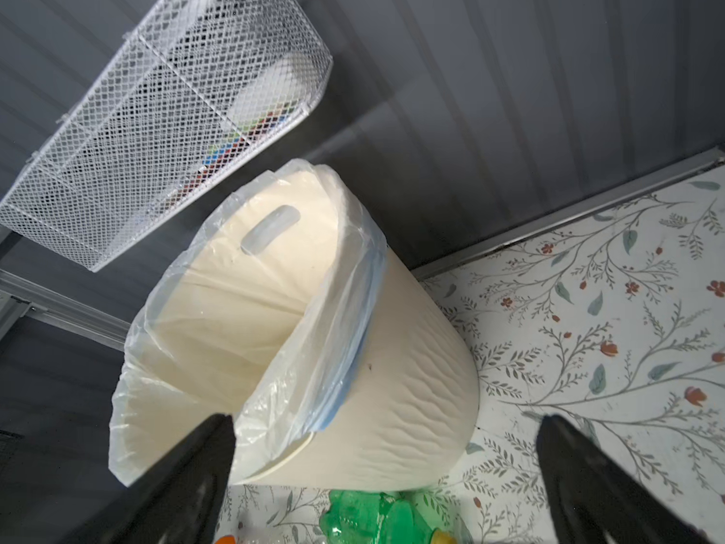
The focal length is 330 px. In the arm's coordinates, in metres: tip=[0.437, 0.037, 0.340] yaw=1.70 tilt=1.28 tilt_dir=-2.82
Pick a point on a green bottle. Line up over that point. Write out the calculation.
Green bottle: at (366, 518)
Where the gripper would land: (578, 526)
Error right in the picture ≈ -0.202 m
Error up in the picture ≈ 0.014 m
Picture right, in the arm's axes = (cos(yaw), sin(yaw)) = (cos(1.70), sin(1.70)) = (-0.129, 0.992)
Picture up, in the arm's axes = (-sin(yaw), cos(yaw)) = (-0.992, -0.129)
Move = error right * picture right + error up * picture up = -0.202 * (-0.129, 0.992) + 0.014 * (-0.992, -0.129) = (0.012, -0.202) m
New position = tip + move = (0.437, 0.037) + (0.012, -0.202) = (0.449, -0.165) m
Length of the move = sqrt(0.012^2 + (-0.202)^2) = 0.202 m
Lined up before the move (within 0.02 m)? 0.202 >= 0.02, so no
